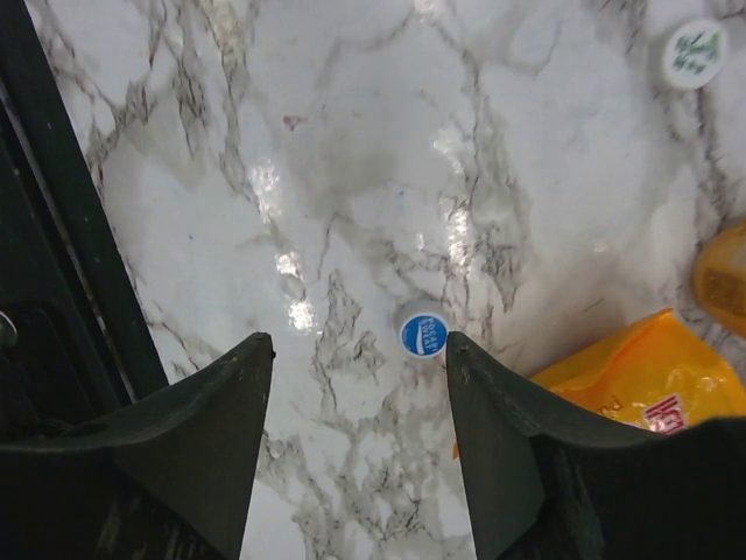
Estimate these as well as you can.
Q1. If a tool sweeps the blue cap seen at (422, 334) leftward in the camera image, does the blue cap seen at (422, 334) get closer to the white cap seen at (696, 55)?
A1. No

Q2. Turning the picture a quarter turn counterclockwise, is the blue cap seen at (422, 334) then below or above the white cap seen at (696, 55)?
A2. Below

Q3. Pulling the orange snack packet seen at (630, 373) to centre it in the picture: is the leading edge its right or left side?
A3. Left

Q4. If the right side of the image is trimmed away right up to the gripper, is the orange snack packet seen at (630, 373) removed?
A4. Yes

